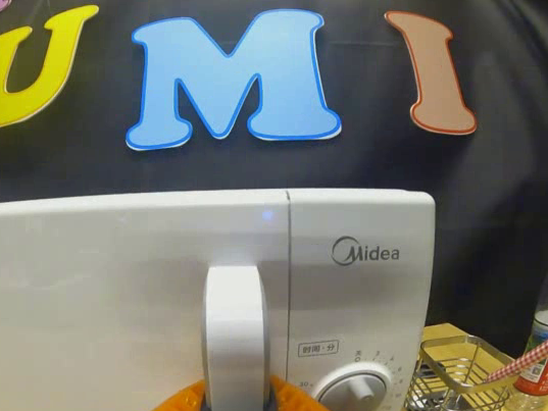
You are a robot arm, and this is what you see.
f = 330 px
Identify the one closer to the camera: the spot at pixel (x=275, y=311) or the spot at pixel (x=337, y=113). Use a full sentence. In the comparison between the spot at pixel (x=275, y=311) and the spot at pixel (x=337, y=113), the closer to the camera is the spot at pixel (x=275, y=311).
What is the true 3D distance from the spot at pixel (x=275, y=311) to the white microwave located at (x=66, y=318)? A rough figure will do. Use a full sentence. Measured in 3D, the distance from the spot at pixel (x=275, y=311) to the white microwave located at (x=66, y=318) is 9 cm.
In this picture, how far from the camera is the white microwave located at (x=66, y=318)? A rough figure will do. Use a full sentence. The z-distance from the camera to the white microwave located at (x=66, y=318) is 12 cm.
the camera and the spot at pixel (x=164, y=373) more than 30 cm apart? no
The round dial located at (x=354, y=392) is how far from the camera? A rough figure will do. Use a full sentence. The z-distance from the camera to the round dial located at (x=354, y=392) is 13 cm.
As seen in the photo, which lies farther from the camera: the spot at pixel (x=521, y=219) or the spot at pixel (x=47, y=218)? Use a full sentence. Between the spot at pixel (x=521, y=219) and the spot at pixel (x=47, y=218), the one lying at greater depth is the spot at pixel (x=521, y=219).
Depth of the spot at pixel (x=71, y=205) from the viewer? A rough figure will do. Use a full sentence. Relative to the camera, the spot at pixel (x=71, y=205) sits at a depth of 12 cm.
